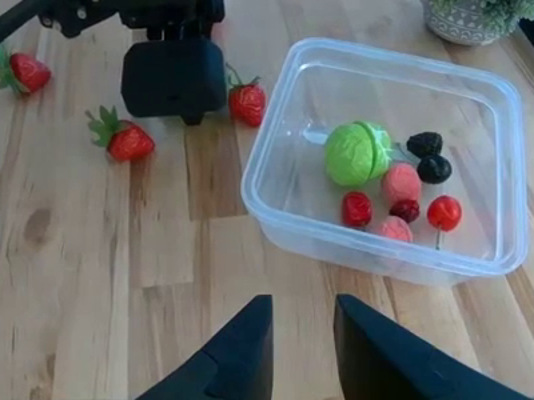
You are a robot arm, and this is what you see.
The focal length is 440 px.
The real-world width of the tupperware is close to 17 cm.
